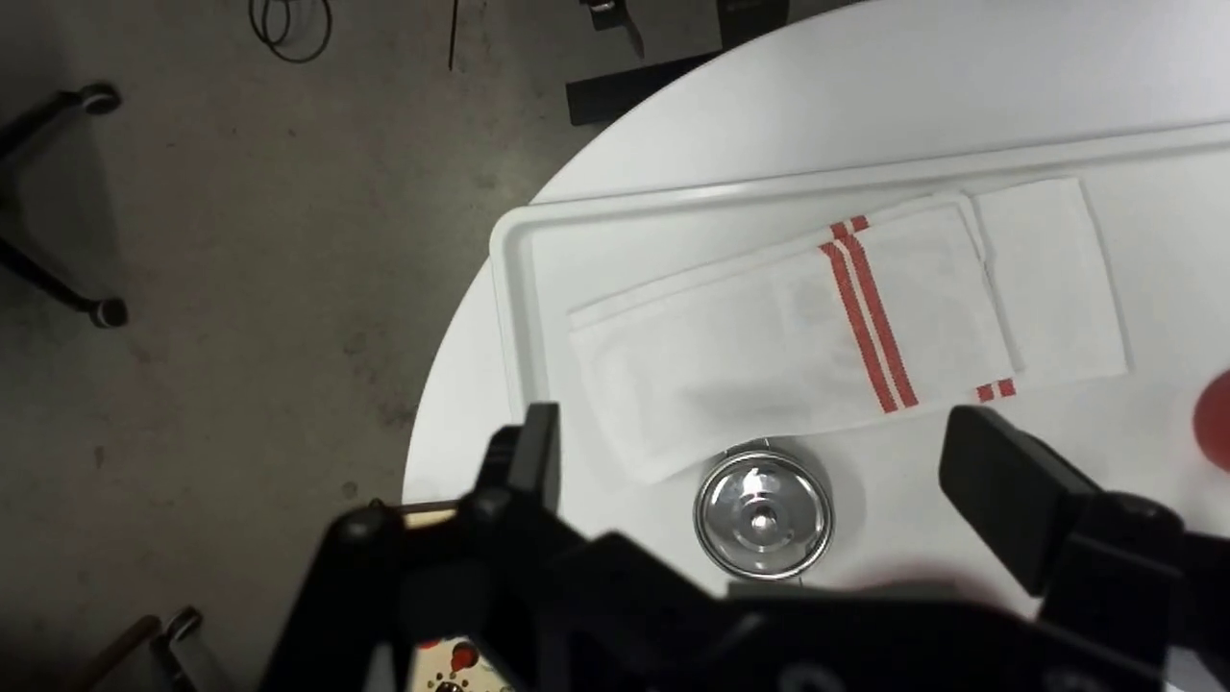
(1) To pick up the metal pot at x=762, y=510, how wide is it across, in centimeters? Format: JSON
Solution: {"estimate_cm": 9}
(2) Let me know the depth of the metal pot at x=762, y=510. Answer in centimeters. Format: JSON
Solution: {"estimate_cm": 51}
